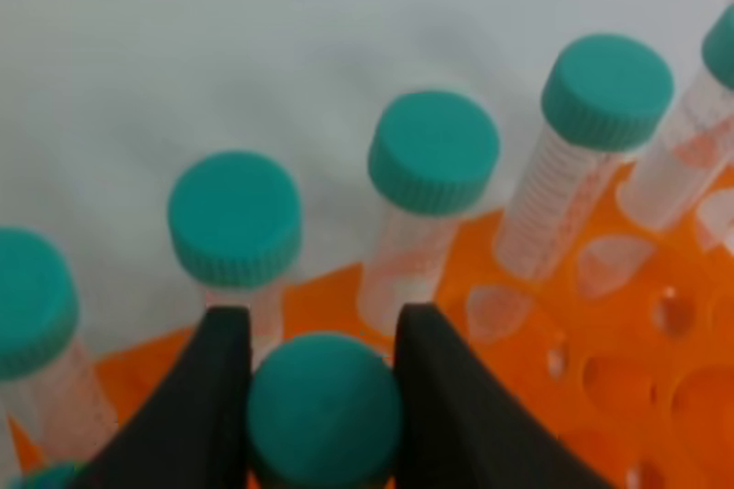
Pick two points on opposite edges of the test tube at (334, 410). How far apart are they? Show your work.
Real size: about 1.8 cm
Edges: (248, 410), (400, 410)
Size in pixels = 400 - 248 = 152 px
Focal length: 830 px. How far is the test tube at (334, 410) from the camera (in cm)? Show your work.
Depth = focal length * real size / size in pixels = 830 * 1.8 / 152 = 9.8 cm
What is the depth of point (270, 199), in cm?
13.3
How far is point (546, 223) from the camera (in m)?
0.18
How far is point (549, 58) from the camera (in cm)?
32.8
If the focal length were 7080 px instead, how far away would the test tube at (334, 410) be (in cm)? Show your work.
Depth = focal length * real size / size in pixels = 7080 * 1.8 / 152 = 83.8 cm
